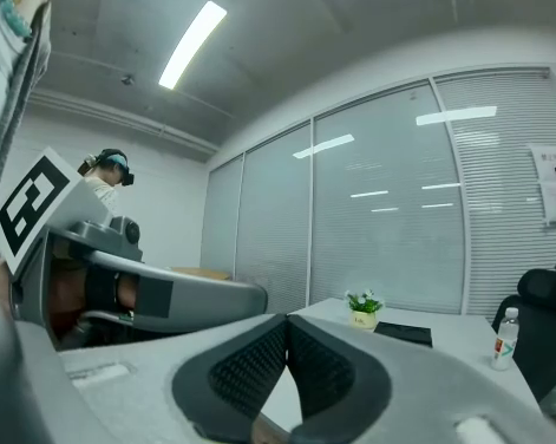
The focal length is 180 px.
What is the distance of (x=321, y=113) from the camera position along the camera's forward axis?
5.167 feet

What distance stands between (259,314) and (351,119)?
1.71m

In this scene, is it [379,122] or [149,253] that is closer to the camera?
[379,122]

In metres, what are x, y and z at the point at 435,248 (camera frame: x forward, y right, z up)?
(0.849, 0.946, -0.157)

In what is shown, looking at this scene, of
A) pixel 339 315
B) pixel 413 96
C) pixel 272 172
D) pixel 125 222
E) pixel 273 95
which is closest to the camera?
pixel 125 222

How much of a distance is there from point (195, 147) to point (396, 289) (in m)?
3.29

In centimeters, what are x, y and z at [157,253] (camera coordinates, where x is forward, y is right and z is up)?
(244.2, -184.7, -46.8)

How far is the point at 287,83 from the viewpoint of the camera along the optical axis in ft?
6.71

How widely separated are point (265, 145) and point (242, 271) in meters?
1.56

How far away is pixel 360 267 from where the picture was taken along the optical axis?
1168 millimetres

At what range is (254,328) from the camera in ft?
0.27

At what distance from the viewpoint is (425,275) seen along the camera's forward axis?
861 mm

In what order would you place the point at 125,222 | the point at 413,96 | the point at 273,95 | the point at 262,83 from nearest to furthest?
the point at 125,222 < the point at 413,96 < the point at 273,95 < the point at 262,83

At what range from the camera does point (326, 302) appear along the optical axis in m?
1.13

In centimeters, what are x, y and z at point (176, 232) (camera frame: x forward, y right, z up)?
(269.3, -164.6, -15.6)

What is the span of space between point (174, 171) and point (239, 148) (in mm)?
1224

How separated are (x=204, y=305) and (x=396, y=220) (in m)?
1.26

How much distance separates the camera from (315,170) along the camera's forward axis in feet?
5.13

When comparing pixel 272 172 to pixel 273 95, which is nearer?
pixel 272 172

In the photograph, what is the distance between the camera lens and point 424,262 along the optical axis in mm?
881

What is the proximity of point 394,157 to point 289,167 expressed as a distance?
3.275 ft

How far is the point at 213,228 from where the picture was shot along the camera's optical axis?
107.35 inches

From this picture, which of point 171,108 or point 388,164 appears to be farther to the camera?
point 171,108
